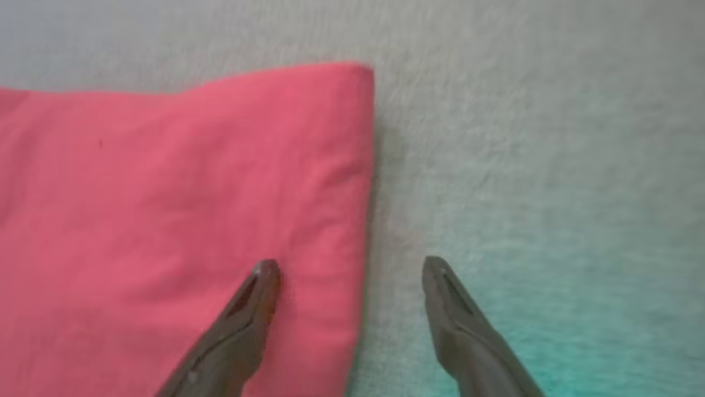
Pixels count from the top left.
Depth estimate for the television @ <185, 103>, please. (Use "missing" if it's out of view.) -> missing
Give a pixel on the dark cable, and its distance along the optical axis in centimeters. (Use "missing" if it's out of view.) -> missing
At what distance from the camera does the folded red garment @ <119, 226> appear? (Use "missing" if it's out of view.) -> 13.2 cm
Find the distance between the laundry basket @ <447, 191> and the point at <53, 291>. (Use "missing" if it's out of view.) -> missing
